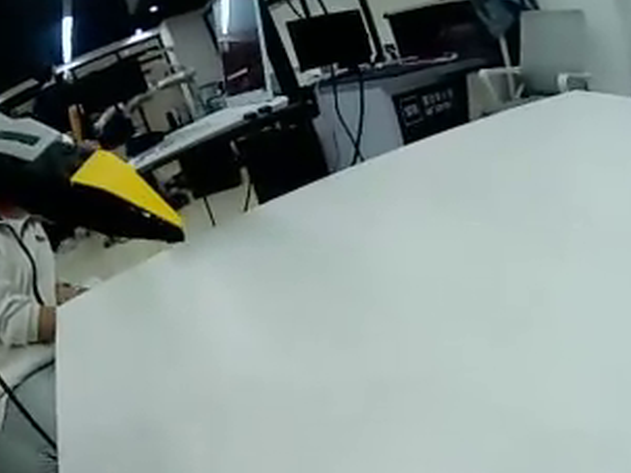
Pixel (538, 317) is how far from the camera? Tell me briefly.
That's 24.6cm.
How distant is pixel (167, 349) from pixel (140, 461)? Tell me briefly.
Roughly 11.4cm.
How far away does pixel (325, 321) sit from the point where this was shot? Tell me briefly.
Around 29.8cm.
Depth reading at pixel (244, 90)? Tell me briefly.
About 76.1cm.
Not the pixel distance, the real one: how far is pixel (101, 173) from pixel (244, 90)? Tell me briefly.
approx 66.2cm
